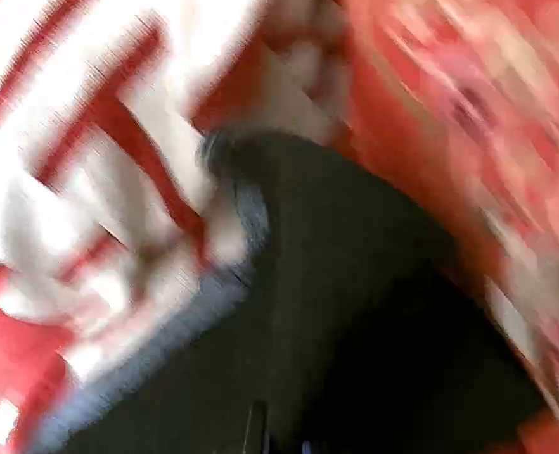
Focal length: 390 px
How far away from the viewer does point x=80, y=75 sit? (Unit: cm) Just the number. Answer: 16.5
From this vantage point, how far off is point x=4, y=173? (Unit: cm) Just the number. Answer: 18.3
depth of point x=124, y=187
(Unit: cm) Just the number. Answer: 20.7
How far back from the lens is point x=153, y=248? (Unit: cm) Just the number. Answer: 23.5
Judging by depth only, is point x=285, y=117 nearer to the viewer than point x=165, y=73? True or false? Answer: false
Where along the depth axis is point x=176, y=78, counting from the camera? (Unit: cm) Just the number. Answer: 17.7
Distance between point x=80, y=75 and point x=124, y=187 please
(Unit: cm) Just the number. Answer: 7.0
